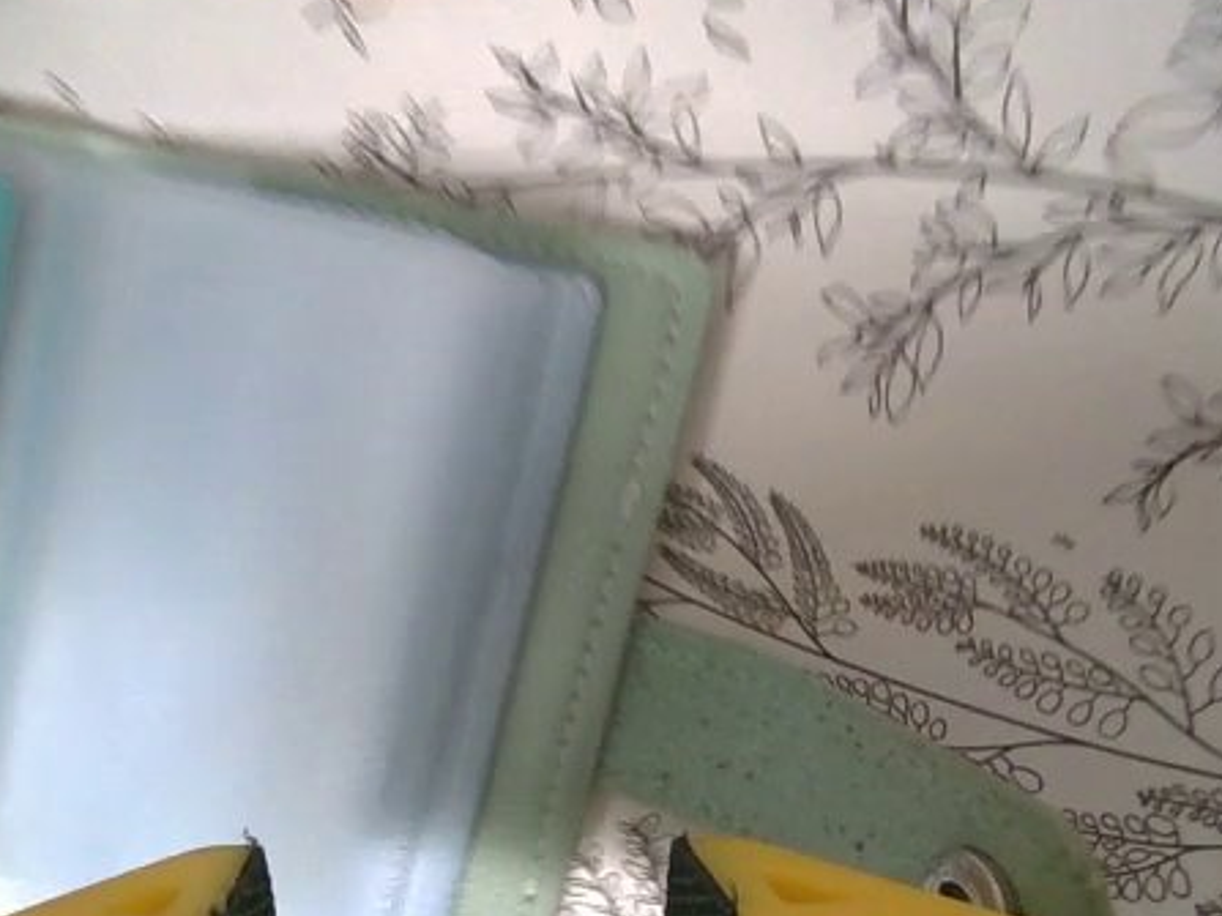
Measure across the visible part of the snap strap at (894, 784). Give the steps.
Real span ≈ 5.0 cm
Endpoints: (614, 708), (1075, 834)
Span in the image = sqrt((1075 - 614)^2 + (834 - 708)^2) = 478 px
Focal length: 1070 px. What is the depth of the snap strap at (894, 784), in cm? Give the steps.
Distance from the camera = focal length * real span / span in the image = 1070 * 5.0 / 478 = 11.2 cm
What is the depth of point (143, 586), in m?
0.139
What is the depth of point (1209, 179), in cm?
10.5
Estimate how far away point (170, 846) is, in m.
0.140
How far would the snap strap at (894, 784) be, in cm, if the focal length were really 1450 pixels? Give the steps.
Distance from the camera = focal length * real span / span in the image = 1450 * 5.0 / 478 = 15.2 cm
